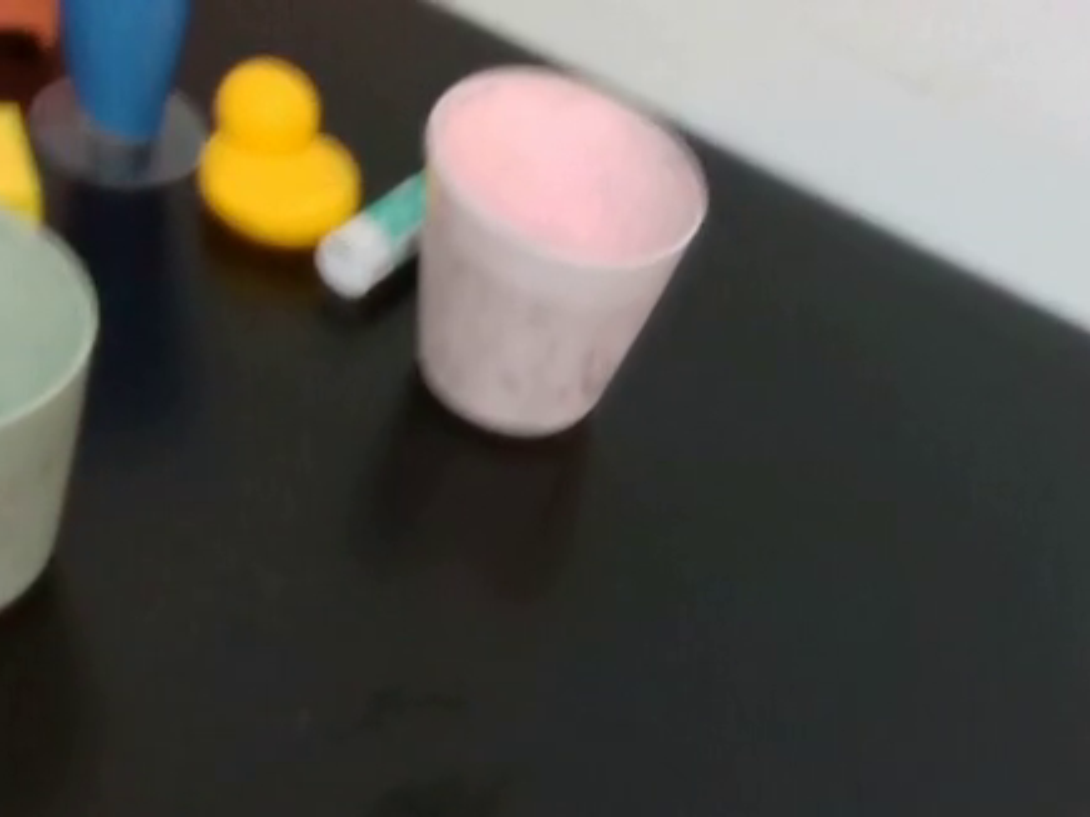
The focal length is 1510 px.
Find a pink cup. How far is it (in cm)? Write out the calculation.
Pixel: (567, 206)
Edges: (439, 398), (606, 98)
Apparent size = sqrt((606 - 439)^2 + (398 - 98)^2) = 343 px
True size ≈ 10.8 cm
Distance from the camera = focal length * true size / apparent size = 1510 * 10.8 / 343 = 47.5 cm
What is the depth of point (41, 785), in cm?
36.7
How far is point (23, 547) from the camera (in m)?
0.372
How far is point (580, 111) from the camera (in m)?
0.479
